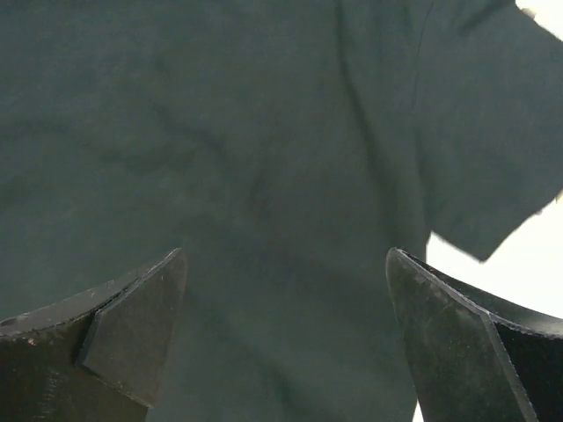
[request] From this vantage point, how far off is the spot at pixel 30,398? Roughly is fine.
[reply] around 6 centimeters
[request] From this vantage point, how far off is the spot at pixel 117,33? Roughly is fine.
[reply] around 28 centimeters
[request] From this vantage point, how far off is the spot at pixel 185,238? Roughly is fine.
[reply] around 29 centimeters
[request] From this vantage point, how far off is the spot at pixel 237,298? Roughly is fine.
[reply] around 29 centimeters
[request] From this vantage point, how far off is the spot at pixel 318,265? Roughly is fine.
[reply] around 29 centimeters
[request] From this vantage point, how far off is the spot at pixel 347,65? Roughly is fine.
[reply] around 27 centimeters
